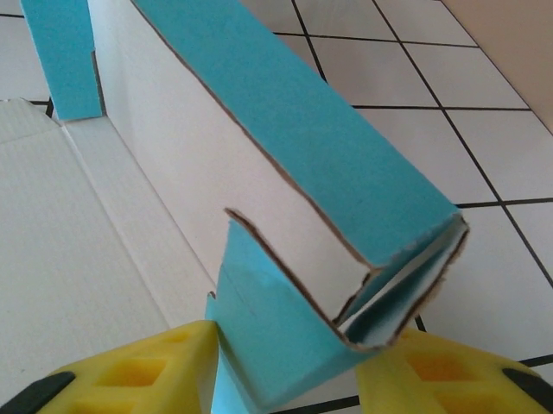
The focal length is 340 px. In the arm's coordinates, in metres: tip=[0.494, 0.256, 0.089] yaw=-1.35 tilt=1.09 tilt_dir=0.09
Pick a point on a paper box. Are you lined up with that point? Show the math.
Paper box: pixel (344, 239)
Where the gripper would land if it went straight down: (283, 336)
Error right in the picture ≈ -0.004 m
Error up in the picture ≈ 0.000 m
Picture right, in the arm's axes = (cos(yaw), sin(yaw)) = (cos(-1.35), sin(-1.35)) = (0.219, -0.976)
Picture up, in the arm's axes = (-sin(yaw), cos(yaw)) = (0.976, 0.219)
Move = error right * picture right + error up * picture up = -0.004 * (0.219, -0.976) + 0.000 * (0.976, 0.219) = (-0.001, 0.004) m
Target = tip + move = (0.494, 0.256) + (-0.001, 0.004) = (0.493, 0.260) m
Length of the move = sqrt((-0.001)^2 + 0.004^2) = 0.004 m
Lined up (within 0.02 m)? 0.004 < 0.02, so yes
